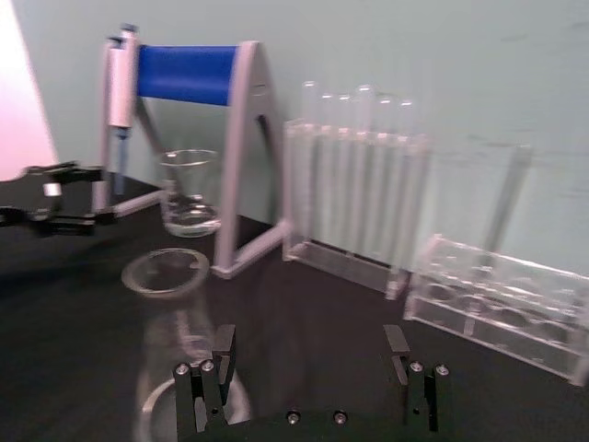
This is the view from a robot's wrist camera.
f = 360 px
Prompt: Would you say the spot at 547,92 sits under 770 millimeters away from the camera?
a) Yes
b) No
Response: a

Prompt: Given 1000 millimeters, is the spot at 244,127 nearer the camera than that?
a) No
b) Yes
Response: b

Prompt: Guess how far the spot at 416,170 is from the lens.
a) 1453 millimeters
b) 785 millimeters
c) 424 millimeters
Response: c

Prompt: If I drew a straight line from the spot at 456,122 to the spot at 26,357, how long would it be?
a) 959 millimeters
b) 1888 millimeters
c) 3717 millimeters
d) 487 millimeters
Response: d

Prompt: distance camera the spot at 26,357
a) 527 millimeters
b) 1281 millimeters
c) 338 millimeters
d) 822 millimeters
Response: c

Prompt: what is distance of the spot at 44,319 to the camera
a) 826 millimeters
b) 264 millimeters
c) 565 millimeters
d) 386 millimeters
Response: d

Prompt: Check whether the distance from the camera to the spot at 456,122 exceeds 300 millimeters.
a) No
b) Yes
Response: b

